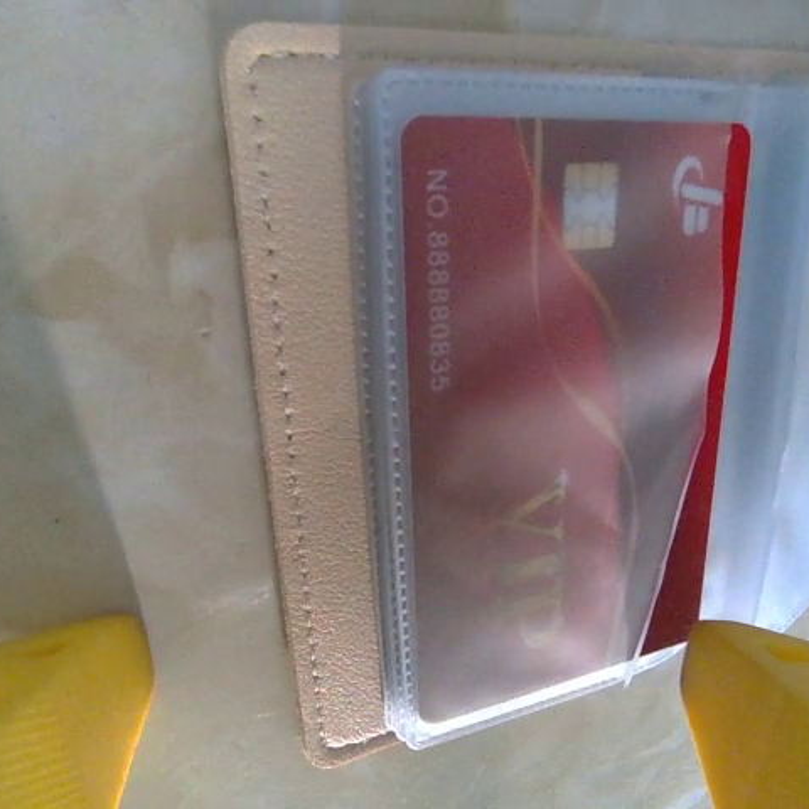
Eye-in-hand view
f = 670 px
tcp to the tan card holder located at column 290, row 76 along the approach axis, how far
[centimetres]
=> 2.1 cm
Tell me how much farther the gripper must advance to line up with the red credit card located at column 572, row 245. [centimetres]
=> 2.0 cm
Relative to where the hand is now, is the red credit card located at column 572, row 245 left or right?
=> right
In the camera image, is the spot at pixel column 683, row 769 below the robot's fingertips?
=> yes
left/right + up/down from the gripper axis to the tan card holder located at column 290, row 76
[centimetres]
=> left: 1.5 cm, up: 7.3 cm
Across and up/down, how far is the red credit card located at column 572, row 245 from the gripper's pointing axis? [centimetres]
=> right: 2.1 cm, up: 5.3 cm
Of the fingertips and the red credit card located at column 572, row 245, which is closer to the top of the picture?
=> the red credit card located at column 572, row 245
